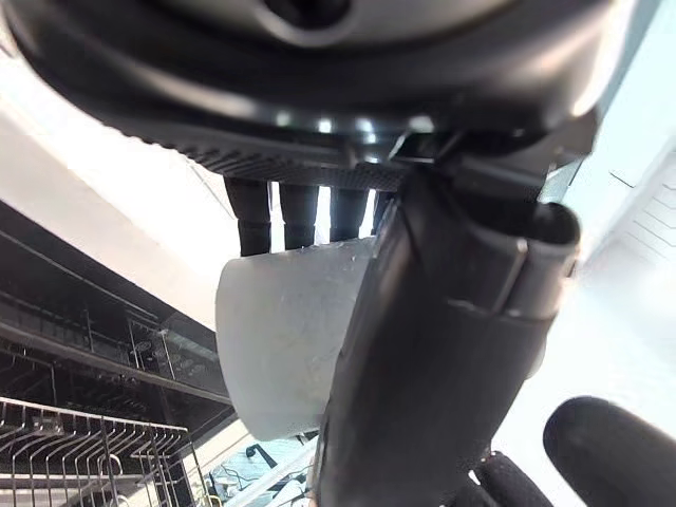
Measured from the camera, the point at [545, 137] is 49 mm away.
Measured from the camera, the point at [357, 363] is 60 mm away.
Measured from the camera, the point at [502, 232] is 44 mm away.
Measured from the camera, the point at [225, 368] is 109 mm away.
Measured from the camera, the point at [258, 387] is 105 mm away.
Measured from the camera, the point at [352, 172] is 69 mm away.
